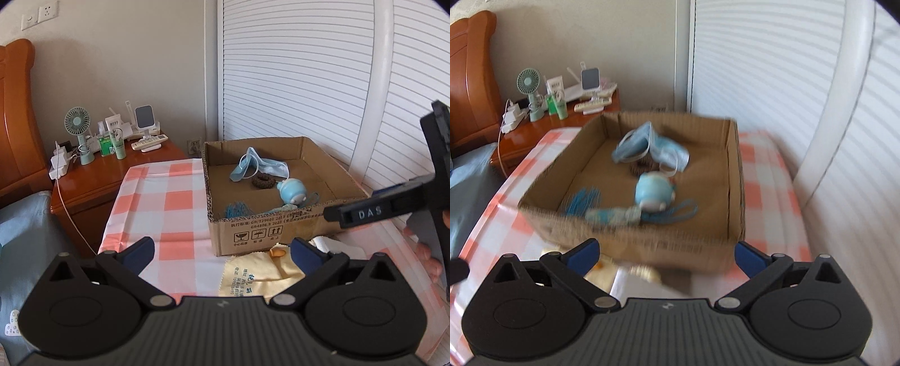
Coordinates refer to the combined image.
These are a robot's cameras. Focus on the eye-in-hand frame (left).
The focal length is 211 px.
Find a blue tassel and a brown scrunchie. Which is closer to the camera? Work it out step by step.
Blue tassel: at (238, 210), depth ≈ 34.7 cm
Brown scrunchie: at (261, 180), depth ≈ 40.5 cm
Compare the depths: 34.7 < 40.5
Closer to the camera: blue tassel
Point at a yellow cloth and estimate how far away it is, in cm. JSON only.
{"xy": [253, 273], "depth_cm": 27.0}
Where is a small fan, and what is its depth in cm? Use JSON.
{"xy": [77, 124], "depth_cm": 58.4}
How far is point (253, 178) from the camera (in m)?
0.413
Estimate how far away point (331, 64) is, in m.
0.447
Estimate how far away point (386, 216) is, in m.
0.125
